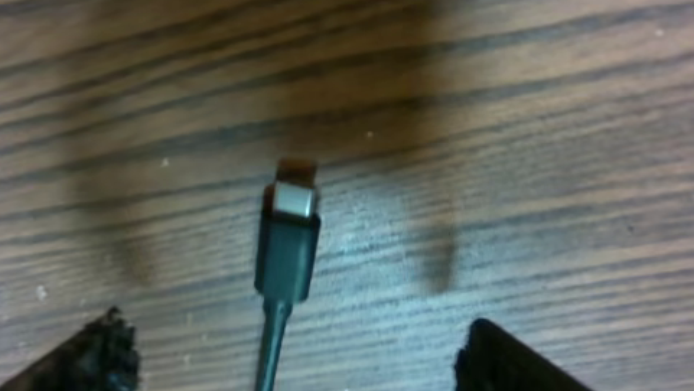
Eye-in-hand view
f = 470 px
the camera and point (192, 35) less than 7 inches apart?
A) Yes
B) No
A) Yes
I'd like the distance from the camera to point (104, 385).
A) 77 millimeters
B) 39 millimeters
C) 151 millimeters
A) 77 millimeters
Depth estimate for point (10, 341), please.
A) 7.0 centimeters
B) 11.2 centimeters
B) 11.2 centimeters
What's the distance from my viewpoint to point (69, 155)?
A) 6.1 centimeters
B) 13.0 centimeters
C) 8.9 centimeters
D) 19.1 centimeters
C) 8.9 centimeters
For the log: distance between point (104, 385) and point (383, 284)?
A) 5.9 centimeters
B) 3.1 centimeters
A) 5.9 centimeters
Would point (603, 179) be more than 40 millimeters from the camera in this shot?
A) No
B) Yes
B) Yes
